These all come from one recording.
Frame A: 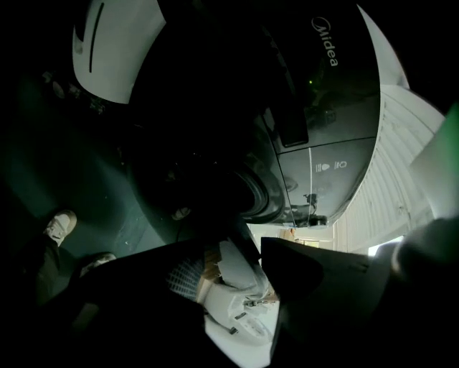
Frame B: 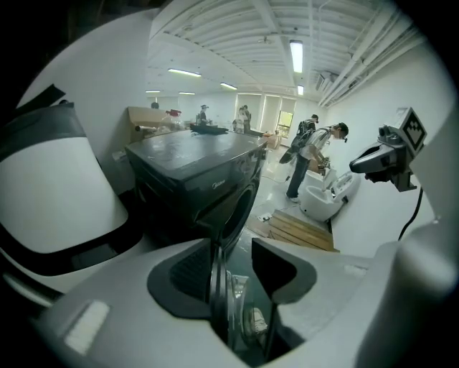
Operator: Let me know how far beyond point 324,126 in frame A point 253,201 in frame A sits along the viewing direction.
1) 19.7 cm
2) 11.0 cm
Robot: 1
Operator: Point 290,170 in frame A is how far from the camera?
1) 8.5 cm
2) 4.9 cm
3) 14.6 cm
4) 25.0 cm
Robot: 3
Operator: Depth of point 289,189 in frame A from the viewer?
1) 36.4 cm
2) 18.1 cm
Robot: 2
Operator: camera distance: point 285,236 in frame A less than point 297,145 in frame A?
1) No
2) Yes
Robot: 1
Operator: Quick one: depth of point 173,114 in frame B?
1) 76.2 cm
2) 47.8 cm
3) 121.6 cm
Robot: 1
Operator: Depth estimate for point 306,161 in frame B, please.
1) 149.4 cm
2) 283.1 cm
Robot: 1
